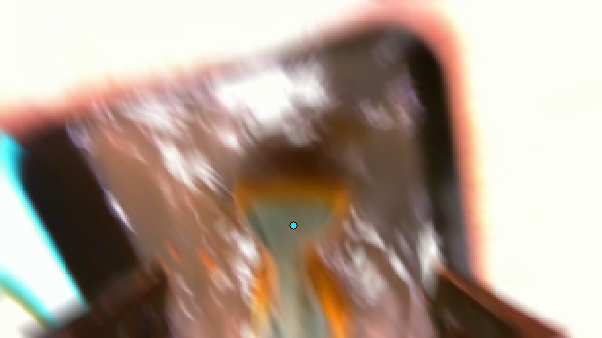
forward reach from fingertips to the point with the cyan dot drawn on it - 44 millimetres
